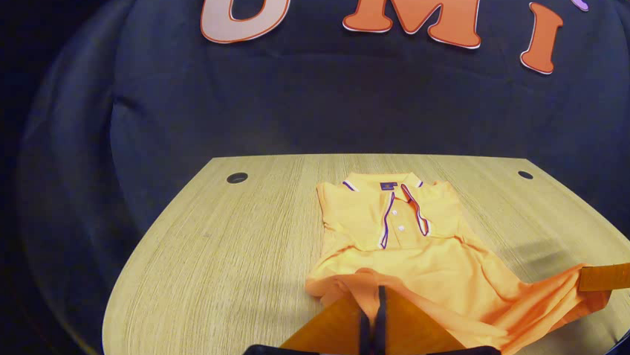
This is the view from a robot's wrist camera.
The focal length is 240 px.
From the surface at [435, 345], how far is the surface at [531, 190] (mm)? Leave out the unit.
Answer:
656
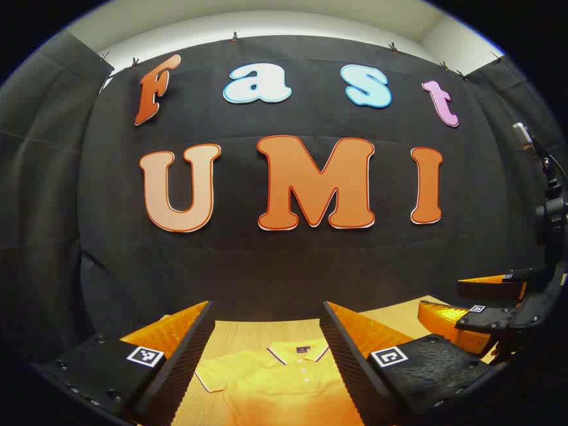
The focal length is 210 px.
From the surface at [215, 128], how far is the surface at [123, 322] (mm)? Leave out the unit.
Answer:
879
